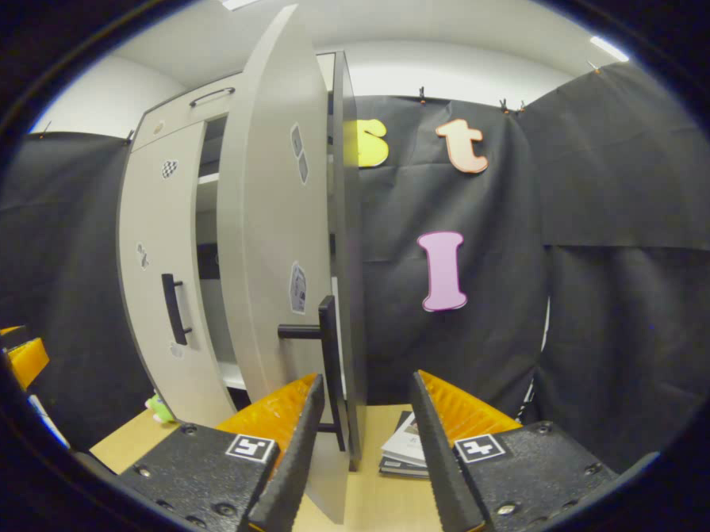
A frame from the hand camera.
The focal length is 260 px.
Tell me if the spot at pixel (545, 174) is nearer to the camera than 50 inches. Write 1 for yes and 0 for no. 1
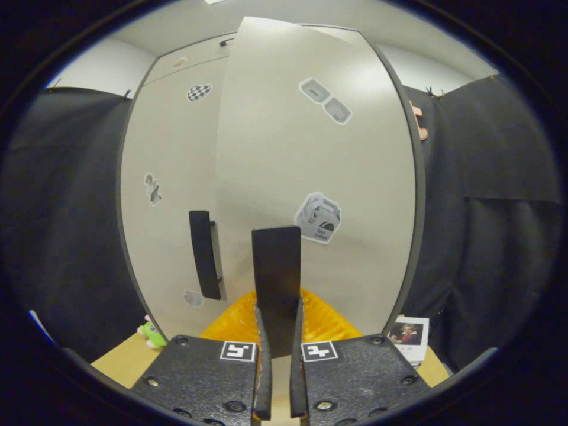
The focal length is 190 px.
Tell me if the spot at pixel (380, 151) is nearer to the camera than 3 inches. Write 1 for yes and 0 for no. 0
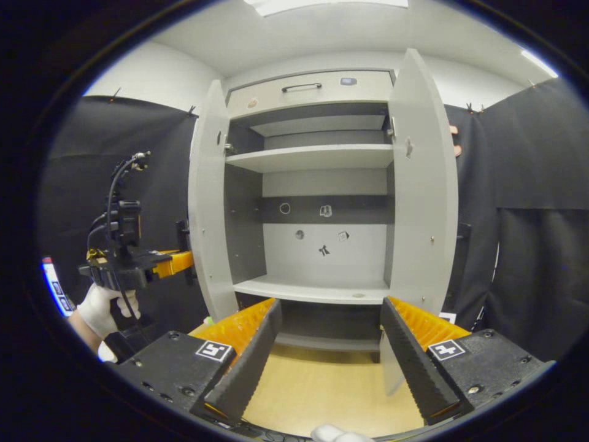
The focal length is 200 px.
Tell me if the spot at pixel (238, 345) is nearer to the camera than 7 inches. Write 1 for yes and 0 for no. 1
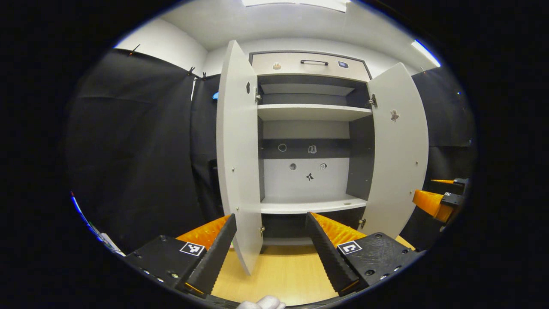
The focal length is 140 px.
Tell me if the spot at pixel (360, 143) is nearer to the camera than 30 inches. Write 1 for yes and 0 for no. 1
